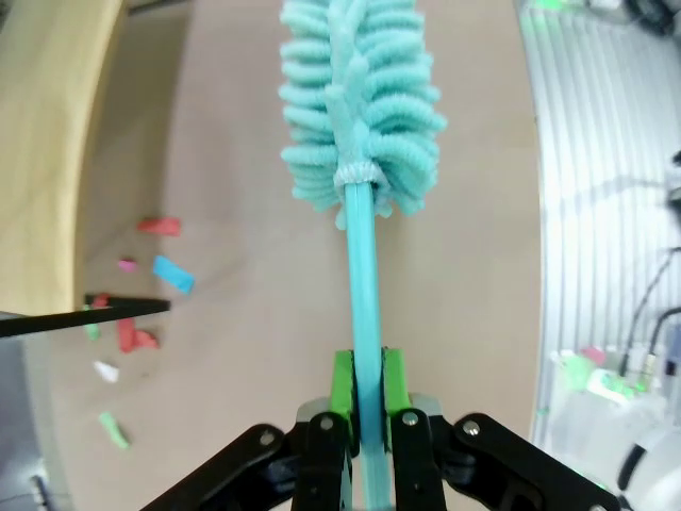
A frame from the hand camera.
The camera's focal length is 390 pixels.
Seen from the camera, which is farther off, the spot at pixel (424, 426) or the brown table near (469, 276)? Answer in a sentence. My answer is the brown table near (469, 276).
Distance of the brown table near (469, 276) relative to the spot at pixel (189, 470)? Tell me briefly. About 37.9 cm apart.
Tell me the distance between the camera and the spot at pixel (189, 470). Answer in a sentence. I'd say 37.7 cm.
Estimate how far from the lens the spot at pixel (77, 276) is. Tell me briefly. Somewhere near 23.2 cm.
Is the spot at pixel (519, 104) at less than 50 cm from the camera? Yes.
